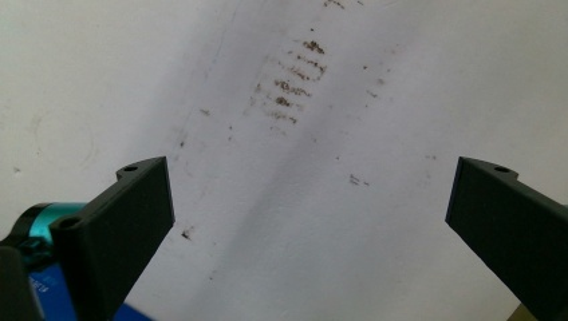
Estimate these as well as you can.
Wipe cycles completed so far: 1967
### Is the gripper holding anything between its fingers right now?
No, there's nothing between the fingers.

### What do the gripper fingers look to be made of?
They look like black plastic.

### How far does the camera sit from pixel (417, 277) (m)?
0.230

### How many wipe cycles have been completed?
1967 wipe cycles have been completed.

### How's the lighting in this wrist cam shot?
It's fairly dim and soft, with faint shadow bands across the pale surface.

